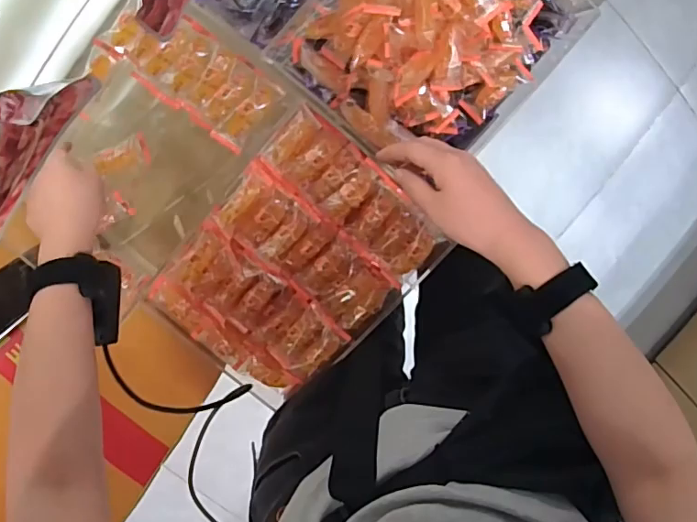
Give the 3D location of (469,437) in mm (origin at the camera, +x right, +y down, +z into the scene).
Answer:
(86, 118, 368)

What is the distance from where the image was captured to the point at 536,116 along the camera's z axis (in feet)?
3.79

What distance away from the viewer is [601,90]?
1.14 metres

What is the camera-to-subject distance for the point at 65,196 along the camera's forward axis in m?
0.40

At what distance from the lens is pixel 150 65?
0.47 m

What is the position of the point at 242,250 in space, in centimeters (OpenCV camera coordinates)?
(-10.7, -1.0, 56.4)

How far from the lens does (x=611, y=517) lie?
0.34 meters

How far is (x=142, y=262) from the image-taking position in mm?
640

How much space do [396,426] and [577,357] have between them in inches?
5.49

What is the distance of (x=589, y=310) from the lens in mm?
352

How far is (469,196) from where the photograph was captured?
1.282ft

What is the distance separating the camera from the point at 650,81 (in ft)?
3.71

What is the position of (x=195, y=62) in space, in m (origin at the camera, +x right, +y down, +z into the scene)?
(-0.132, -0.183, 0.477)
